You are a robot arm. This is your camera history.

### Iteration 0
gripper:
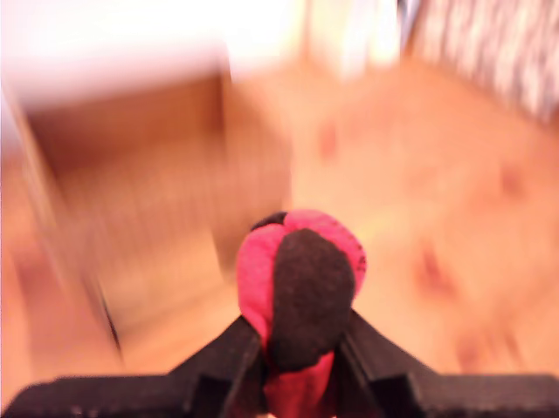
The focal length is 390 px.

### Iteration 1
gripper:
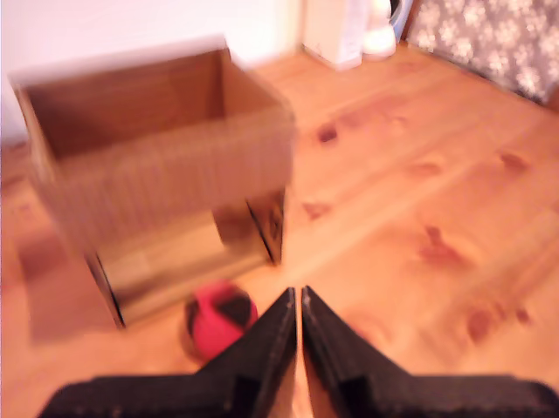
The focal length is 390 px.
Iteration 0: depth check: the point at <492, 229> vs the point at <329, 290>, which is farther The point at <492, 229> is further away.
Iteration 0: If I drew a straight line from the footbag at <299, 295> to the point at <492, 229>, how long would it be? approx 506 millimeters
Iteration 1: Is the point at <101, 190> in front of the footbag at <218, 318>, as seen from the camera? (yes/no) yes
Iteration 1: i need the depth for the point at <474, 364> It's roughly 314 millimeters from the lens.
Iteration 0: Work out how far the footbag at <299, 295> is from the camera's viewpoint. 86 millimeters from the camera.
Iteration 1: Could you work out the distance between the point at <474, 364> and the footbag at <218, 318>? I'd say 205 millimeters.
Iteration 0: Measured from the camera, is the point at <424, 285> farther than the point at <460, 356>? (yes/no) yes
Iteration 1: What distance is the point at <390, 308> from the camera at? Approximately 347 millimeters.
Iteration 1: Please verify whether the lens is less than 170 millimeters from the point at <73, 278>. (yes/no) no
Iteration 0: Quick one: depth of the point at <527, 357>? The camera is 379 millimeters from the point at <527, 357>.
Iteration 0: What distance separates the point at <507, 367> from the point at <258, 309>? They're about 371 millimeters apart.
